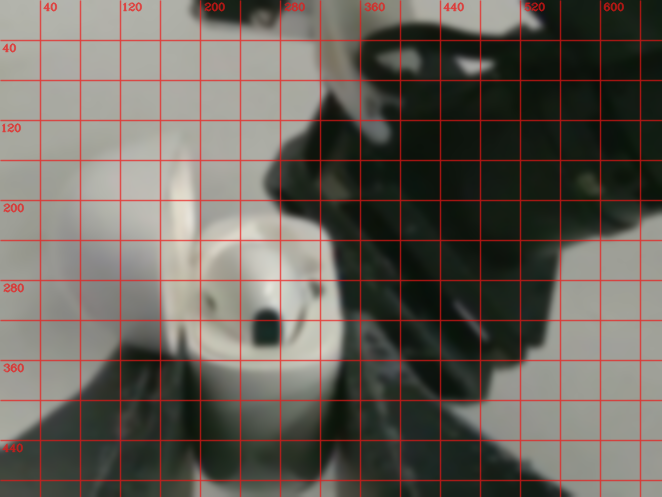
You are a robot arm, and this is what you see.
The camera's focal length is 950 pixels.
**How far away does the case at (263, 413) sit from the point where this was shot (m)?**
~0.118 m

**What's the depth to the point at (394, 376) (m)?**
~0.114 m

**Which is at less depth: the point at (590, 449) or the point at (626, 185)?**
the point at (626, 185)

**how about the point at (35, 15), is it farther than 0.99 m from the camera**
nope

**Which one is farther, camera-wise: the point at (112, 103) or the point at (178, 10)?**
the point at (178, 10)

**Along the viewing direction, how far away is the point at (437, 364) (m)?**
~0.295 m

